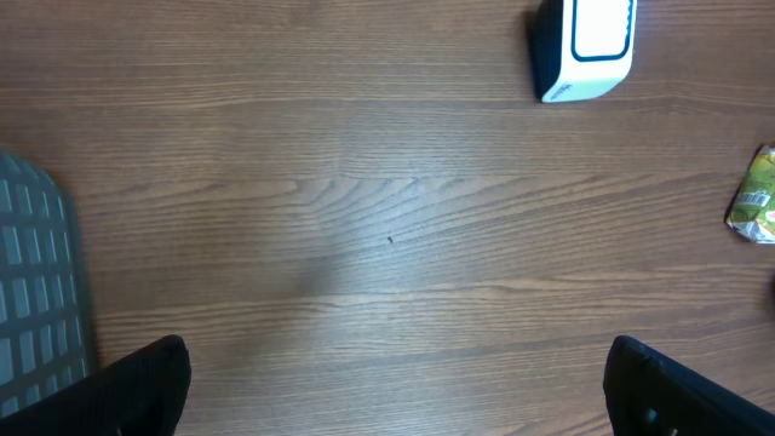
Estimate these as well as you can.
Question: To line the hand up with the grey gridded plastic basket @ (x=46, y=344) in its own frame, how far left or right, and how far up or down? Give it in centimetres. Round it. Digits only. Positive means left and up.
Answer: +25, -13

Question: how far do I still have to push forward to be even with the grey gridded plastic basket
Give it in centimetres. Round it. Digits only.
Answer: 14

